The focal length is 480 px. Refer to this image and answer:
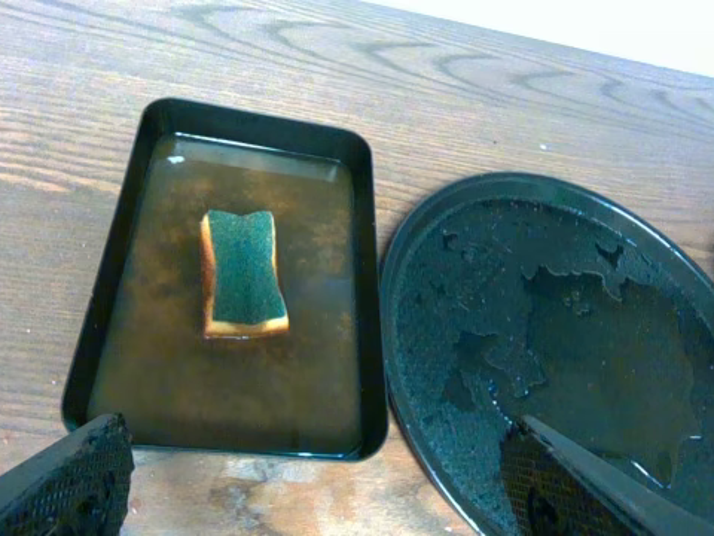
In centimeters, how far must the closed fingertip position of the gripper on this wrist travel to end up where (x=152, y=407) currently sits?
23.5

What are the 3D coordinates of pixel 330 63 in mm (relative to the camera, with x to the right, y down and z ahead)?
(-29, -219, 517)

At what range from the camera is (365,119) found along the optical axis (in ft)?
1.60

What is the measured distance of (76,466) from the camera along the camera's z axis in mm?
73

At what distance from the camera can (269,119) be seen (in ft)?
1.30

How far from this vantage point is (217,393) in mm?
307

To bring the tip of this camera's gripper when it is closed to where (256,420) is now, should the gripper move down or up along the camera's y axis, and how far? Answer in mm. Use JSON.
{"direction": "down", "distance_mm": 64}

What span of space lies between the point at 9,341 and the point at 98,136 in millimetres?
184

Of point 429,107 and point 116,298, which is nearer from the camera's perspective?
point 116,298

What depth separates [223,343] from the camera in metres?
0.33

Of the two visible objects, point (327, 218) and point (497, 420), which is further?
point (327, 218)

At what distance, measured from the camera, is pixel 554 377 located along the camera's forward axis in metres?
0.39

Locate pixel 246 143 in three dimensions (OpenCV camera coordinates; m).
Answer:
(-0.098, -0.109, 0.417)

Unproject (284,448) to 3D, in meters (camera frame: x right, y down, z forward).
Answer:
(-0.046, 0.115, 0.303)

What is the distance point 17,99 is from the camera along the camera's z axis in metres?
0.38

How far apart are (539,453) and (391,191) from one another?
377mm

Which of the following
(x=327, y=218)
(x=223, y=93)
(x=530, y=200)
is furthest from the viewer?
(x=530, y=200)

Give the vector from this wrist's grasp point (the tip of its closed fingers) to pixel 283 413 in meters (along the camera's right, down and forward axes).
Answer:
(-0.040, 0.061, 0.219)

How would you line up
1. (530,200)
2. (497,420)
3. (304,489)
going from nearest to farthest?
(304,489) → (497,420) → (530,200)

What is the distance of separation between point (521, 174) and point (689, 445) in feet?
0.88

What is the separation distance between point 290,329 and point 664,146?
0.54 metres

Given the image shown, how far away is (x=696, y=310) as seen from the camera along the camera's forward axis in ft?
1.57

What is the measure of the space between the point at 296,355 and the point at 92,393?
0.433ft

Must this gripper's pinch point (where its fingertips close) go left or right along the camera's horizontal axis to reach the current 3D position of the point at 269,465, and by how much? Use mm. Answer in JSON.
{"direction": "left", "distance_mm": 46}

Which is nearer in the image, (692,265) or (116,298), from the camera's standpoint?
(116,298)

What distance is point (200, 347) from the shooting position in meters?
0.32

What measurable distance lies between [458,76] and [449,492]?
17.67 inches
